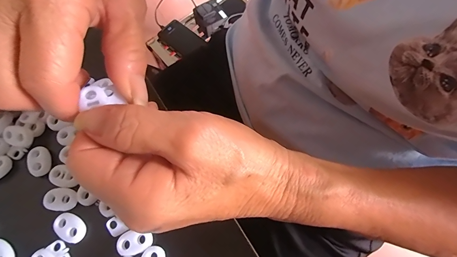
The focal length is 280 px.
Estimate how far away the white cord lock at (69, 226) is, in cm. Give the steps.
Endpoints: (55, 218), (84, 237)
Real span ≈ 2.2 cm
Span in the image = √((84 − 55)² + (237 − 218)²) = 35 px
Depth = focal length × real span ÷ span in the image = 280 × 2.2 ÷ 35 = 17.6 cm
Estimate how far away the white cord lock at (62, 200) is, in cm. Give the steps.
Endpoints: (42, 199), (77, 199)
Real span ≈ 2.4 cm
Span in the image = 77 − 42 = 35 px
Depth = focal length × real span ÷ span in the image = 280 × 2.4 ÷ 35 = 19.2 cm
